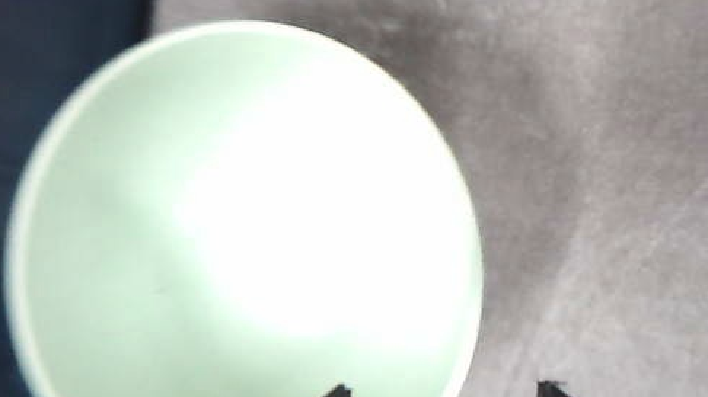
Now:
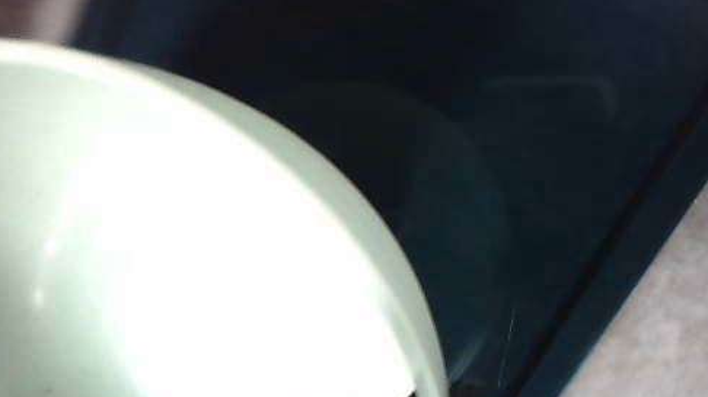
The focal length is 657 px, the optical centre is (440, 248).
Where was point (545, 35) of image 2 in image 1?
out of view
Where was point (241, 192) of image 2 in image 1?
out of view
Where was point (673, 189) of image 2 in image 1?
[129, 13]
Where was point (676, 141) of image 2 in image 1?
out of view
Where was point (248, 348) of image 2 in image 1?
out of view
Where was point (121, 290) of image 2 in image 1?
out of view
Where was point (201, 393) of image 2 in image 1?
out of view
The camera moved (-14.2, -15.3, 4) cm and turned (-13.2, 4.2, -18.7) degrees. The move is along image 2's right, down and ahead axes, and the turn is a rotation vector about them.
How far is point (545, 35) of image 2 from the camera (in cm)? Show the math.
Match in image 1: out of view, so can't triangulate
Depth: about 15.8 cm
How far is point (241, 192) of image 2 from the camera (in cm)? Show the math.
Match in image 1: out of view, so can't triangulate
Depth: about 13.9 cm
